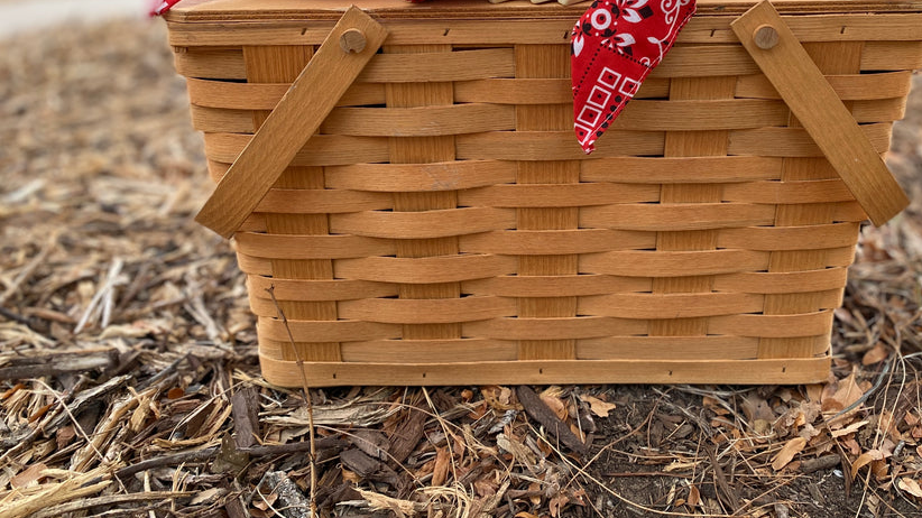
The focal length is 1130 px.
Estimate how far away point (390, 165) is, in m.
0.596
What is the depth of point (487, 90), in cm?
58.2
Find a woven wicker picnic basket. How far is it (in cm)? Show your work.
Pixel: (510, 186)
Endpoints: (218, 193), (877, 164)
Size in the image = √((877 − 218)² + (193 − 164)²) = 660 px
Physical size ≈ 35.6 cm
Distance = focal length × physical size ÷ size in the image = 1130 × 35.6 ÷ 660 = 61.0 cm
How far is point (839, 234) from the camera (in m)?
0.633
